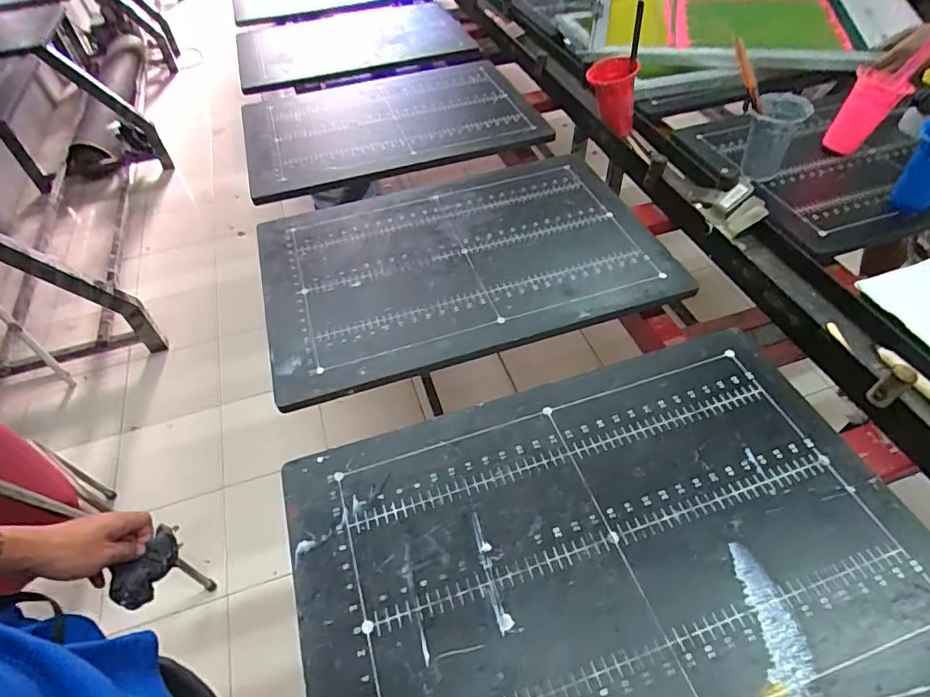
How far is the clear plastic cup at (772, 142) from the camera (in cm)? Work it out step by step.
Opposite edges: (792, 93), (743, 175)
Actual size ≈ 15.8 cm
Apparent size = √((792 − 743)² + (175 − 93)²) = 96 px
Focal length ≈ 520 px
Distance from the camera = focal length × actual size ÷ apparent size = 520 × 15.8 ÷ 96 = 85.6 cm
